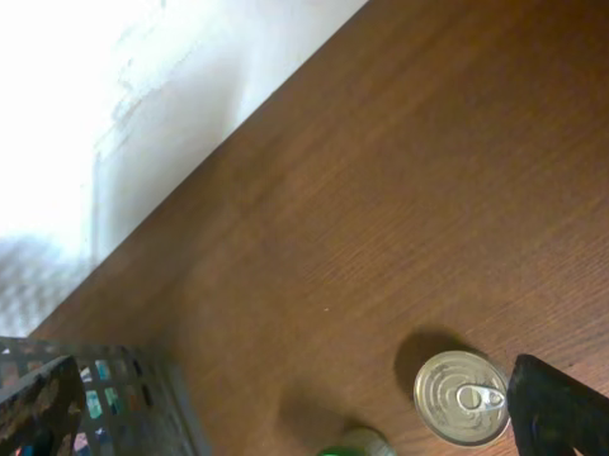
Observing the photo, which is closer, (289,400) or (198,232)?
(289,400)

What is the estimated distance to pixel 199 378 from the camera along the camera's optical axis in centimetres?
49.6

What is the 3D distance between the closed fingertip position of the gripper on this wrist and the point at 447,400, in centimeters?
29.7

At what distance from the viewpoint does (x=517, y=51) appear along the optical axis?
1.284 ft

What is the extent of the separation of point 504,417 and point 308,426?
0.630ft

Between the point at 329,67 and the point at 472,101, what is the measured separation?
0.565 feet

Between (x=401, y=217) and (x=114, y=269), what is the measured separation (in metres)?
0.422

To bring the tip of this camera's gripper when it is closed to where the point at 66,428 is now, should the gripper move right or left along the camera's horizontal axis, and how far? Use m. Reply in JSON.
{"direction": "left", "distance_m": 0.049}

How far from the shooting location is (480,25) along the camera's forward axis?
41.1cm

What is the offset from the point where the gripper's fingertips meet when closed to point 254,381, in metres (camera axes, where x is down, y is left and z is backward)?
(0.139, 0.055, -0.367)

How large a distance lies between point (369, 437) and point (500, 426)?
119 millimetres

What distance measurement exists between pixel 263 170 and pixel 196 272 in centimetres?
15.7

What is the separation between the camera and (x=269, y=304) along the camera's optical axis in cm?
47.0

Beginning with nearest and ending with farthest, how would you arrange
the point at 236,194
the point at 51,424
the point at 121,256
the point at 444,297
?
the point at 51,424, the point at 444,297, the point at 236,194, the point at 121,256

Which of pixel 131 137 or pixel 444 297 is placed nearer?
pixel 444 297

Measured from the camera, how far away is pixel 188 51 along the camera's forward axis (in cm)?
41.1

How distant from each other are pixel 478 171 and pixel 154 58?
1.085 feet

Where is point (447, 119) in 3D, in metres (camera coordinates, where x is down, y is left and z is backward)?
(-0.108, -0.142, -0.411)

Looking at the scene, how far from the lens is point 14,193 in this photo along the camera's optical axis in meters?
0.434

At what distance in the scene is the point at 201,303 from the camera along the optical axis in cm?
51.4

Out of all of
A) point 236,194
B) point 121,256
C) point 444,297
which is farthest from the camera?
point 121,256

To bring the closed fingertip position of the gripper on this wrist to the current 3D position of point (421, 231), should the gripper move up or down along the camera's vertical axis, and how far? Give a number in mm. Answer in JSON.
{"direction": "up", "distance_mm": 31}

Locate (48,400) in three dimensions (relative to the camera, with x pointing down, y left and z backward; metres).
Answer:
(0.034, 0.050, -0.079)

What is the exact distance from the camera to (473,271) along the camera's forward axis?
1.241 feet

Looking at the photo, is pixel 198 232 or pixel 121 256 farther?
pixel 121 256

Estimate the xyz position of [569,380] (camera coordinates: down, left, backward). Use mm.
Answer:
(29, -51, -79)

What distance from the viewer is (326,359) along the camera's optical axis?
428mm
